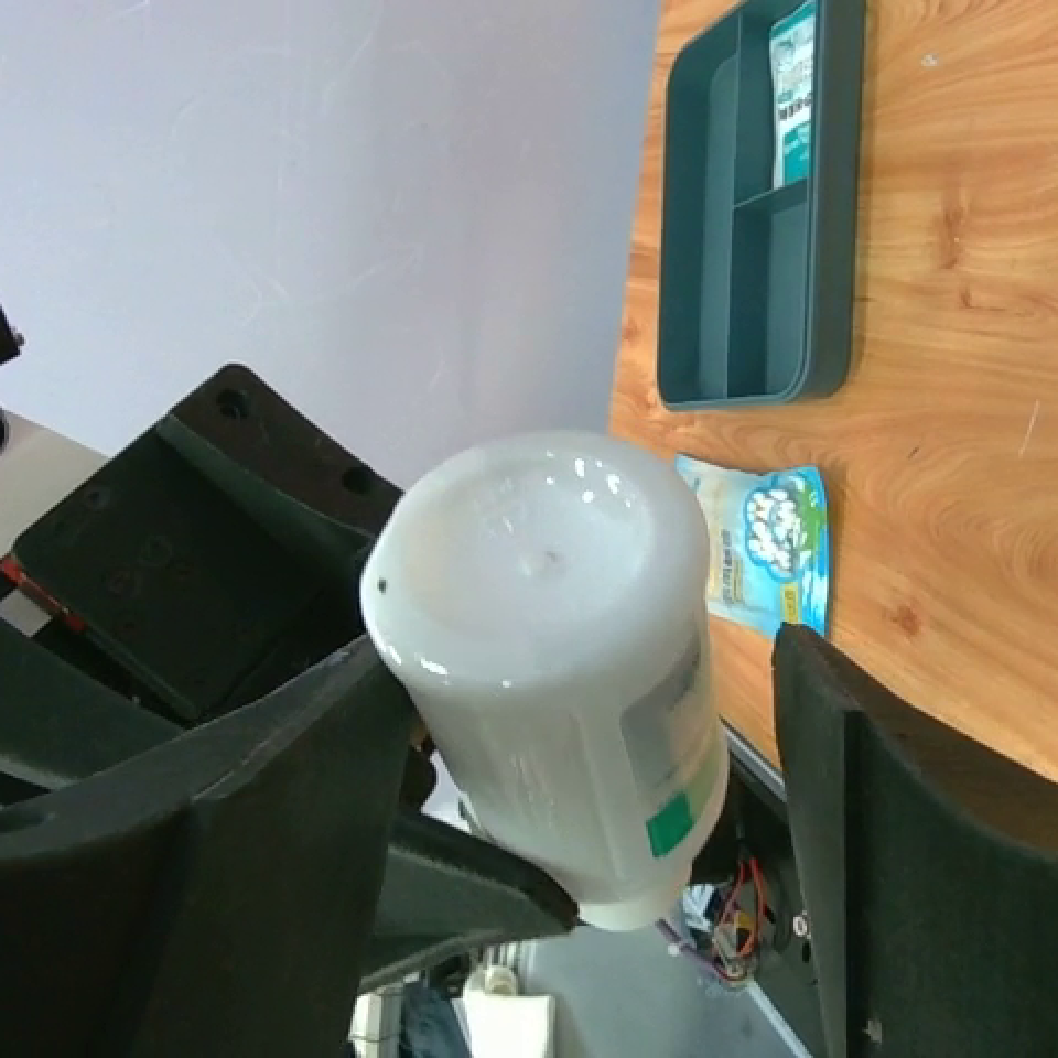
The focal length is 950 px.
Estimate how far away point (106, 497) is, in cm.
19.1
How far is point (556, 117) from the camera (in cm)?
67.6
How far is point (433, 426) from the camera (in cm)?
70.6
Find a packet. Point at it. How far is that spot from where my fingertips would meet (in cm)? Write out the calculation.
Where the fingertips would meet: at (592, 649), depth ≈ 14.9 cm
Packet: at (765, 508), depth ≈ 50.4 cm
Forward = object depth − fingertip depth = 50.4 − 14.9 = 35.5 cm
Right of the fingertips ≈ 7.8 cm
Down from the fingertips ≈ -2.8 cm
Straight-line distance = √(forward² + right² + down²) = √(35.5² + 7.8² + (-2.8)²) = 36.5 cm
